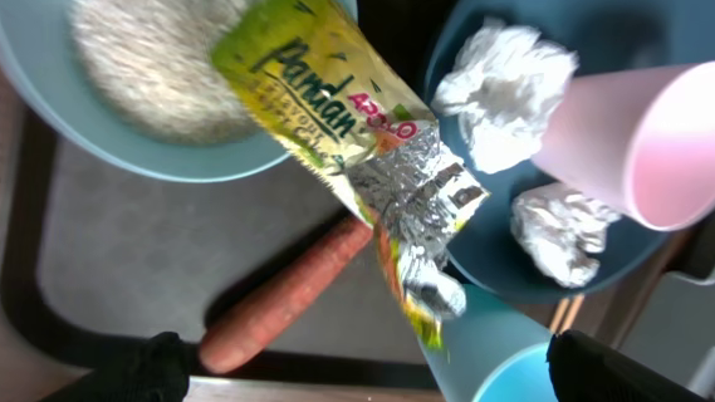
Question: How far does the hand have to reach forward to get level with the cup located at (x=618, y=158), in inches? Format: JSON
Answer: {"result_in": 3.9}

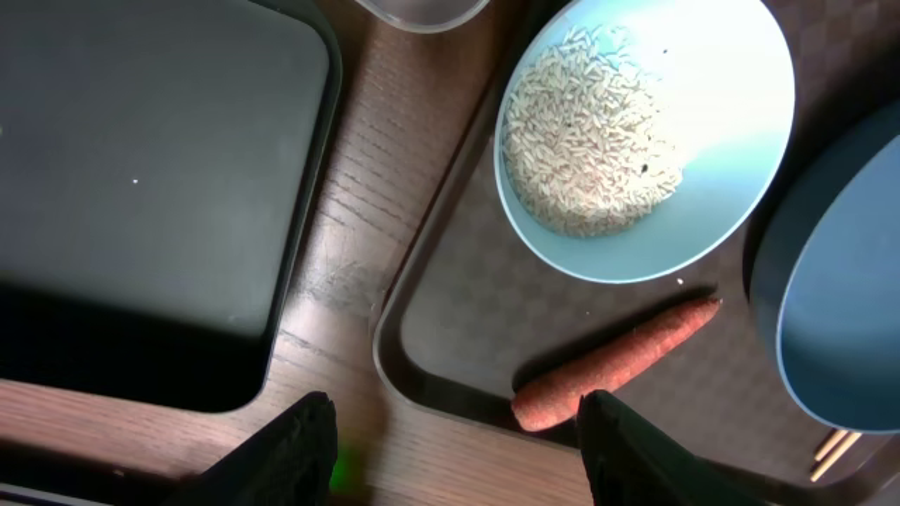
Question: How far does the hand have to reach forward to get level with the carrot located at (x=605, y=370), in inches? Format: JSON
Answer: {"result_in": 5.0}

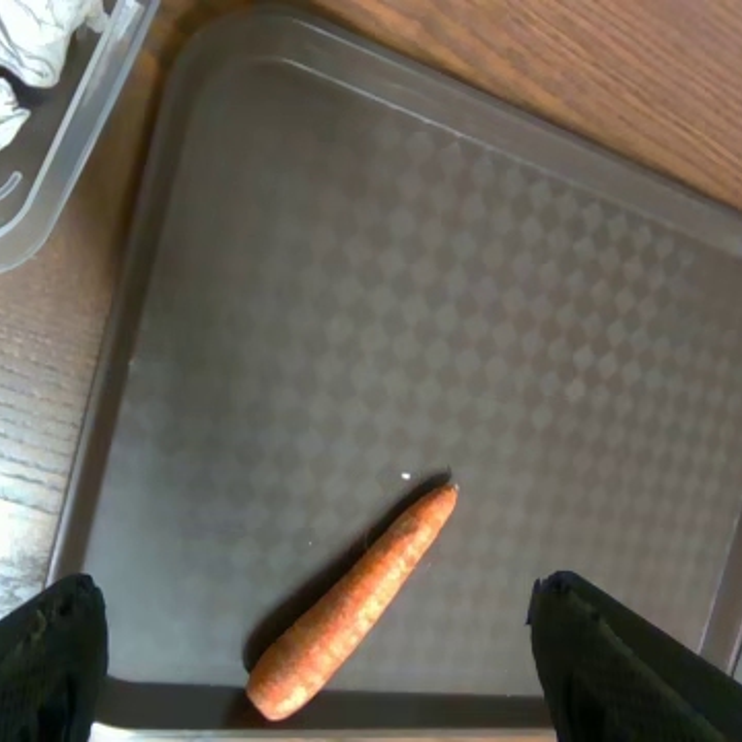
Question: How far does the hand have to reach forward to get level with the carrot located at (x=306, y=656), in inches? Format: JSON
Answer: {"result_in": 5.3}

